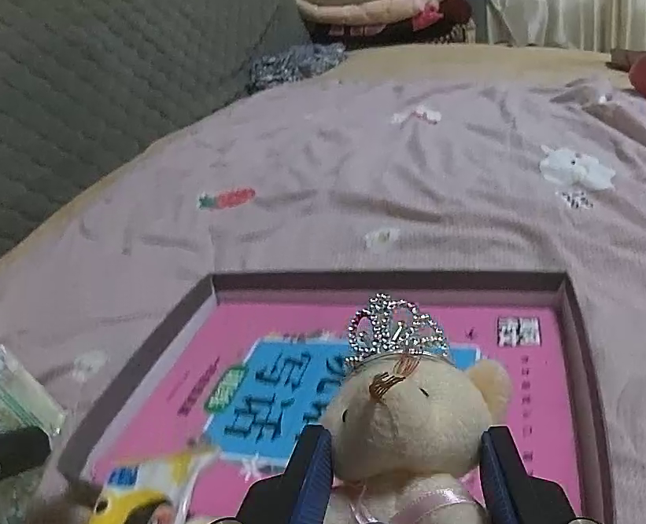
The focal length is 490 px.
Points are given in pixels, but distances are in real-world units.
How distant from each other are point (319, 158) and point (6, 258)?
0.489 m

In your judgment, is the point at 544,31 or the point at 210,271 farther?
the point at 544,31

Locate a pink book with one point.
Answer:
(521,396)

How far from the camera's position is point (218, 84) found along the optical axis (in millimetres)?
1241

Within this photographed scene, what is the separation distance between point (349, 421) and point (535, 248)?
34.4 centimetres

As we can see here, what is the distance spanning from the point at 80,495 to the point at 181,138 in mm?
746

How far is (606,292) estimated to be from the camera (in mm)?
332

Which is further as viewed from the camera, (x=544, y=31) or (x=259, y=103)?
(x=544, y=31)

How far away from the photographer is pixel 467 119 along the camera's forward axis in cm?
72.3

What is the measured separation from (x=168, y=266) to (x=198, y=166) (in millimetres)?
283

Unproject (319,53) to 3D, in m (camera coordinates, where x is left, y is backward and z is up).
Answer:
(0.034, -1.494, 0.682)

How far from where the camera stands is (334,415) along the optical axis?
11.8 cm

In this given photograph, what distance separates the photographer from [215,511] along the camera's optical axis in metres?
0.241

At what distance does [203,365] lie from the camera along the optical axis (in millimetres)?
359

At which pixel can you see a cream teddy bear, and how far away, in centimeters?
(411, 482), 10.6 centimeters

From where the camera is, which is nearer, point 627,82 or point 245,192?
point 245,192

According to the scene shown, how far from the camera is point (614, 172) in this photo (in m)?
0.502

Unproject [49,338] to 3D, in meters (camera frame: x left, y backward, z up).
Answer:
(0.267, -0.412, -0.065)

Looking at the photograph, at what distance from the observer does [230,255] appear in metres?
0.496
